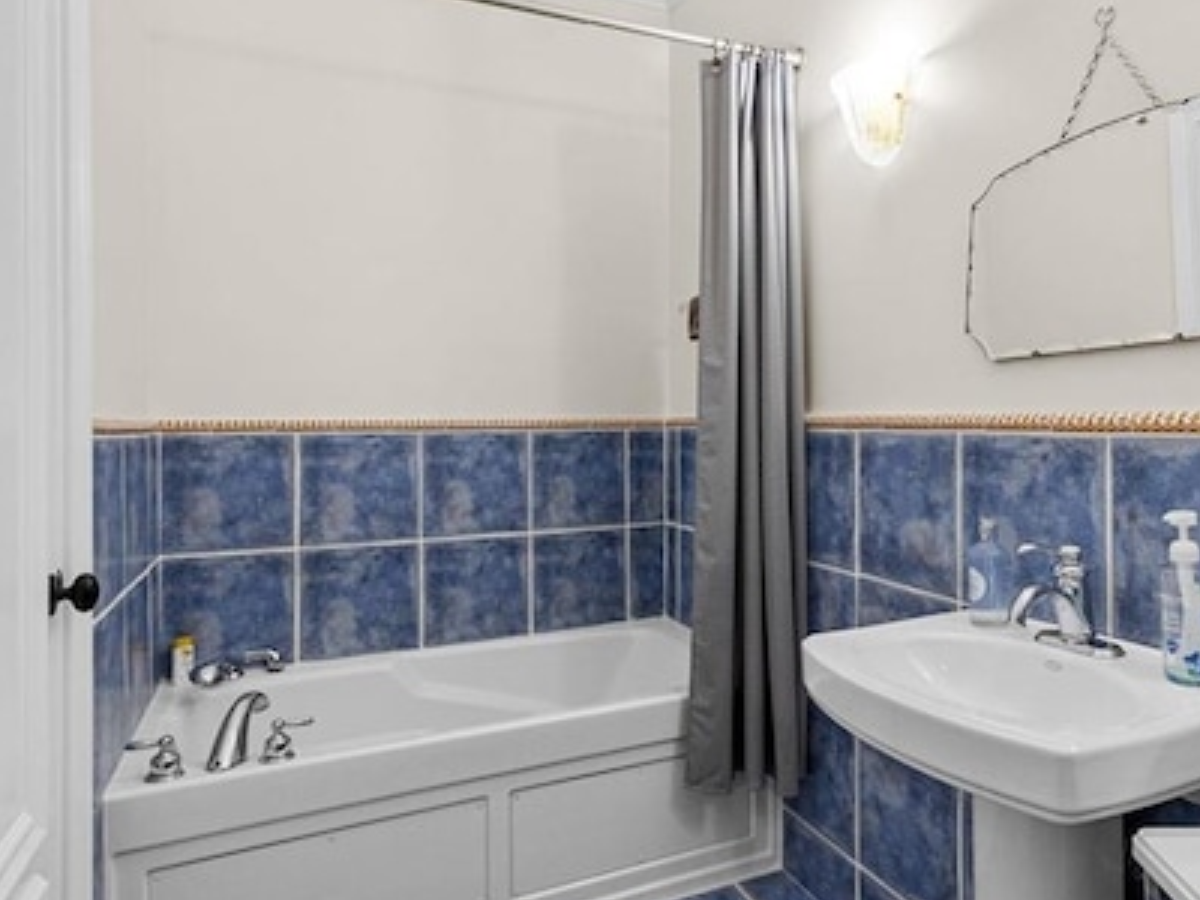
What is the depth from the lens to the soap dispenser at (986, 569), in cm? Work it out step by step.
Edges: (990, 516), (990, 624)
Real size across the view ≈ 19.3 cm
Apparent size = 624 - 516 = 108 px
Focal length ≈ 840 px
Distance = focal length × real size / apparent size = 840 × 19.3 / 108 = 150.1 cm
